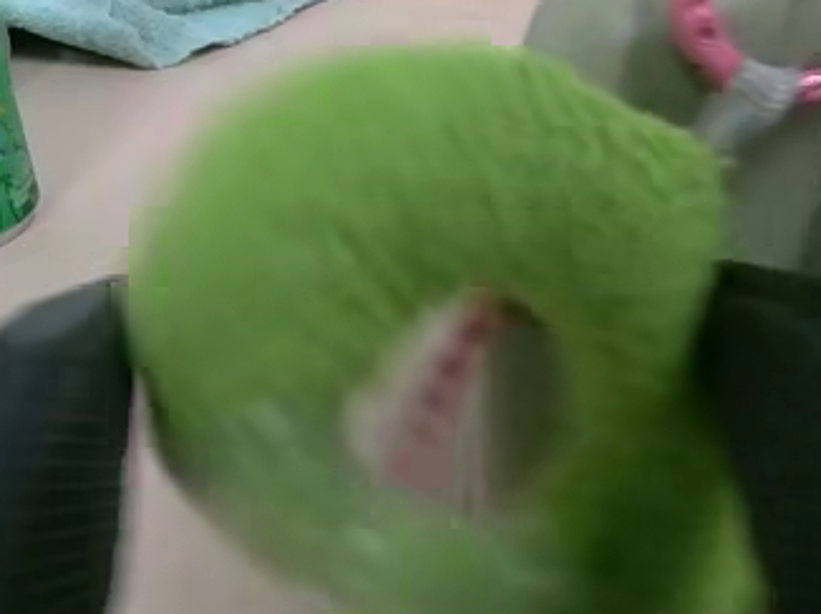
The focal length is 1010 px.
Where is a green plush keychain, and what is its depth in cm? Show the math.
Location: (376, 184)
Edge pixels: (156, 412), (688, 361)
Size in pixels = √((688 - 156)² + (412 - 361)²) = 534 px
True size ≈ 5.1 cm
Depth = focal length · true size / size in pixels = 1010 · 5.1 / 534 = 9.6 cm
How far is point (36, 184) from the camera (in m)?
0.36
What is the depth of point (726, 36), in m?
0.10
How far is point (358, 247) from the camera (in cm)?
9.2
